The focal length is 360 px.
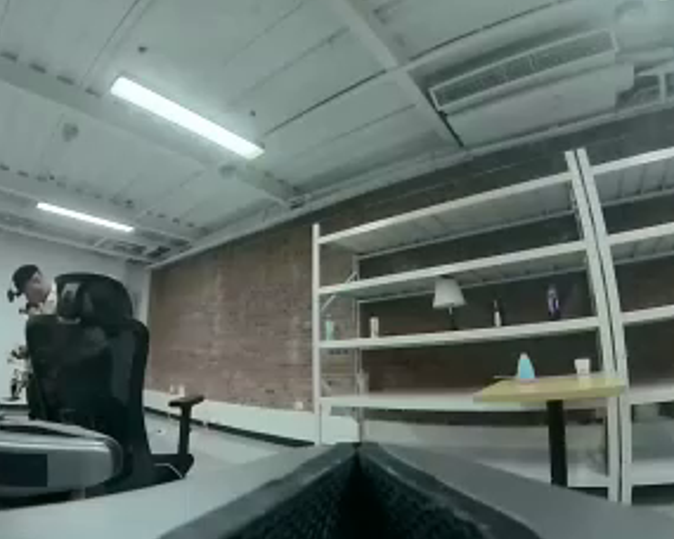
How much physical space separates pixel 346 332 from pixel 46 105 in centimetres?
330.1

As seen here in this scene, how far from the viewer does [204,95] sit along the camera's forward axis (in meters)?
2.547

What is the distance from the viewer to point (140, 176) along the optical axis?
364.6cm

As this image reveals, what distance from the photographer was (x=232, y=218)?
4.871 m

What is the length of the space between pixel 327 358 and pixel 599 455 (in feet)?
7.810

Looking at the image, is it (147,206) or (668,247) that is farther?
(147,206)

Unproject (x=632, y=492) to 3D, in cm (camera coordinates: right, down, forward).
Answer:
(173.7, 134.8, 151.7)

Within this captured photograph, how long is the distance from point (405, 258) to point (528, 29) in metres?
2.008

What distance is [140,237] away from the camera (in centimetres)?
519.6

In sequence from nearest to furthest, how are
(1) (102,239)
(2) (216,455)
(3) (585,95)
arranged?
(3) (585,95) < (2) (216,455) < (1) (102,239)

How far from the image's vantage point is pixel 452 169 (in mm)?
2983

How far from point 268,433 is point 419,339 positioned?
2.320 m

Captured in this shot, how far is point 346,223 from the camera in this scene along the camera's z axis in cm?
361.0

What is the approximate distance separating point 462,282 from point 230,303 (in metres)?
2.958

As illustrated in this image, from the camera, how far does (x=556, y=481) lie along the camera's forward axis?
1.288 meters

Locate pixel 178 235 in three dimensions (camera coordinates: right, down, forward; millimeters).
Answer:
(-2296, -493, 4963)

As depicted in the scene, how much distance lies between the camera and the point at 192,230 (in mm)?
5113

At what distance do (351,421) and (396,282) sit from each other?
1479 mm

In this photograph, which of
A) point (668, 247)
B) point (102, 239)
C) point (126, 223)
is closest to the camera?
point (668, 247)

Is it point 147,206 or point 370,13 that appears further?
point 147,206

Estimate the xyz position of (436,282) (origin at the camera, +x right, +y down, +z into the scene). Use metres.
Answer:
(0.701, 0.093, 2.458)

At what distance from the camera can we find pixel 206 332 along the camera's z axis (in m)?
4.625

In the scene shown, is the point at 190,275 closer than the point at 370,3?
No
